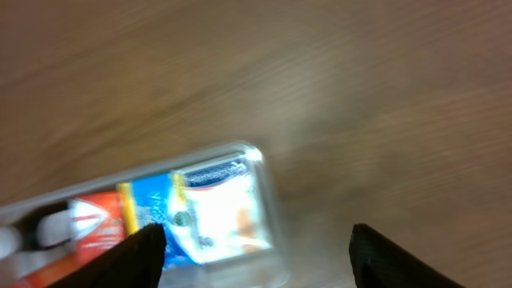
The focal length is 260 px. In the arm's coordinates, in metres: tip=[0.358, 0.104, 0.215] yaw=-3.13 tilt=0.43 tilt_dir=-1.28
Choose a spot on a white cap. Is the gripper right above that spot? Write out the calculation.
White cap: pixel (54, 227)
Spot straight below the gripper: (277, 168)
Gap right in the image ≈ -0.260 m
Gap up in the image ≈ -0.069 m
Image right, in the arm's axes = (cos(yaw), sin(yaw)) = (cos(-3.13), sin(-3.13)) = (-1.000, -0.012)
Image up, in the arm's axes = (-sin(yaw), cos(yaw)) = (0.012, -1.000)
Move = gap right * image right + gap up * image up = -0.260 * (-1.000, -0.012) + (-0.069) * (0.012, -1.000) = (0.259, 0.072) m
Target = tip + move = (0.358, 0.104) + (0.259, 0.072) = (0.617, 0.176) m
Distance to move = sqrt(0.259^2 + 0.072^2) = 0.269 m
Lined up (within 0.02 m)? 0.269 >= 0.02, so no
